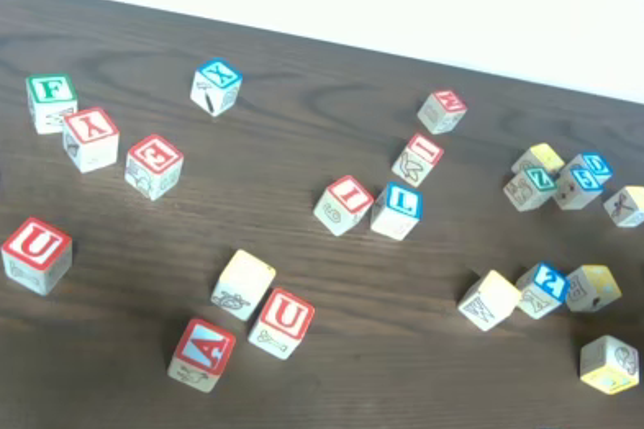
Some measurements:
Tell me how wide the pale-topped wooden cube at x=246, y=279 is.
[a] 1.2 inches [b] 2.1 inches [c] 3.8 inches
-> [a]
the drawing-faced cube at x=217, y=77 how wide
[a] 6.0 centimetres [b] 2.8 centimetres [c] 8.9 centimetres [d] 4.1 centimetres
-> [d]
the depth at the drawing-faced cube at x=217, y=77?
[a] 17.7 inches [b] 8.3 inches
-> [a]
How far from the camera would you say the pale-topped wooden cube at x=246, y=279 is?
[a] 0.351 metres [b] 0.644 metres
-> [a]
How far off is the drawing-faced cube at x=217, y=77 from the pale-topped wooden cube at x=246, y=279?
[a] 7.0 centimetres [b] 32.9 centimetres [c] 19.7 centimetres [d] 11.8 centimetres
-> [c]
